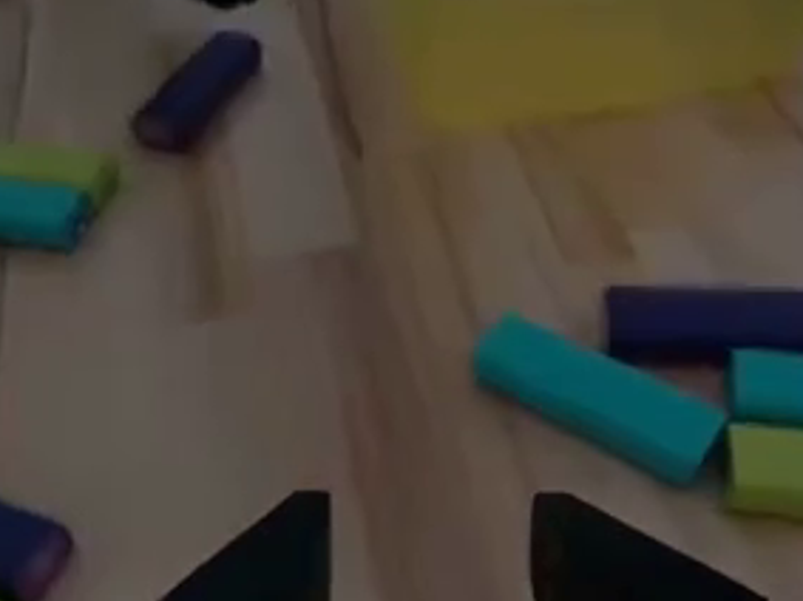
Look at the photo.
Give me the width of the cyan block at [600, 398], please. -> 2.4 cm.
In this picture, how far from the camera is the cyan block at [600, 398]? -> 27.4 cm.
Can u tell how long the cyan block at [600, 398] is -> 7.6 cm.
How much distance separates the camera from the purple block at [673, 324]? -> 29.1 cm.
